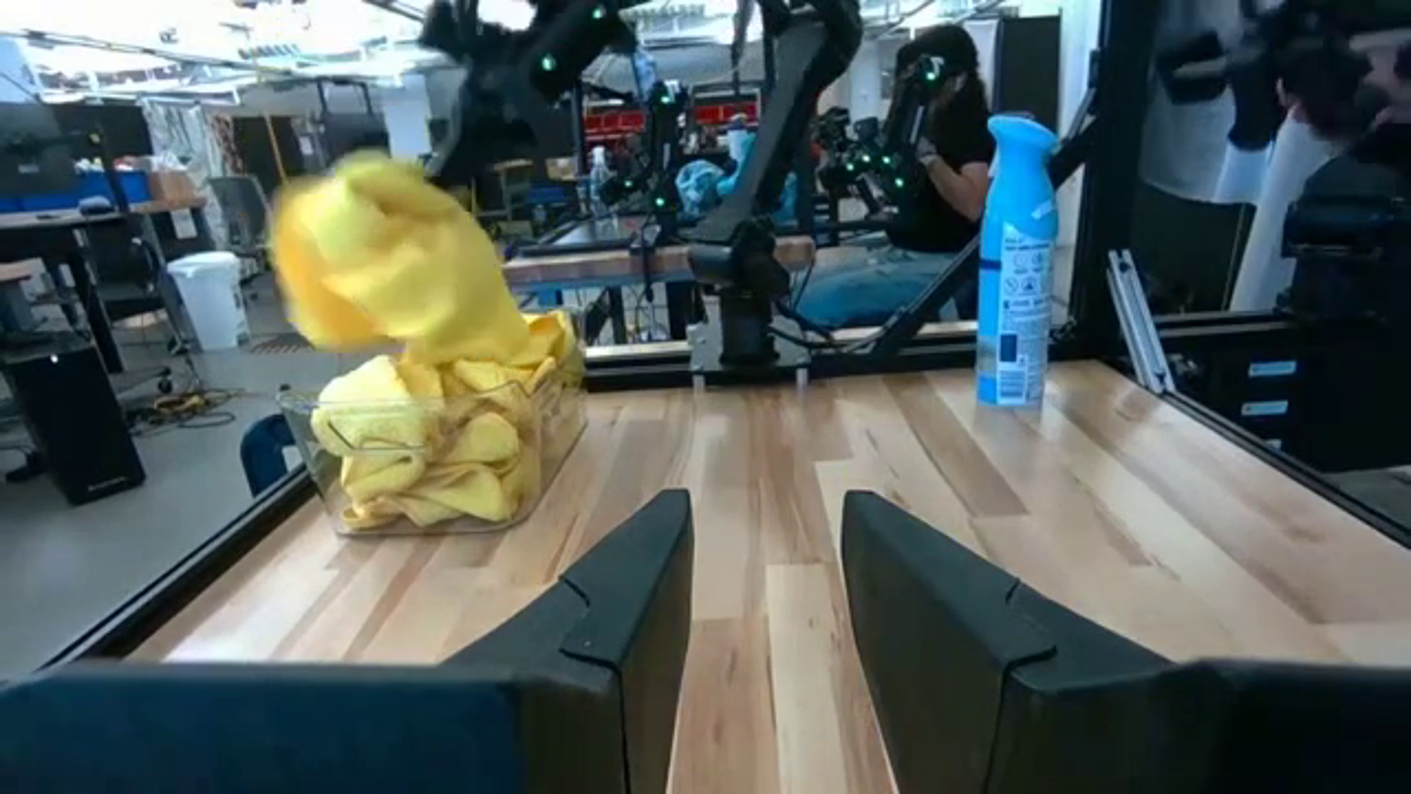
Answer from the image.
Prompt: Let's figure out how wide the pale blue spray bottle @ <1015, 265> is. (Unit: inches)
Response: Approximately 2.2 inches.

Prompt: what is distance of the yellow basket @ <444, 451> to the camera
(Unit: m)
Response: Approximately 0.492 metres.

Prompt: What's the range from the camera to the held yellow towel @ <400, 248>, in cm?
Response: Approximately 47.8 centimetres.

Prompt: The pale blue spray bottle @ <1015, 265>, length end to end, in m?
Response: Approximately 0.240 metres.

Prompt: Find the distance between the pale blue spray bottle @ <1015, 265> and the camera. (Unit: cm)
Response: Approximately 58.0 centimetres.

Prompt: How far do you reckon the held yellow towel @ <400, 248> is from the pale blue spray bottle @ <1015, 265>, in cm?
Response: Approximately 46.8 centimetres.

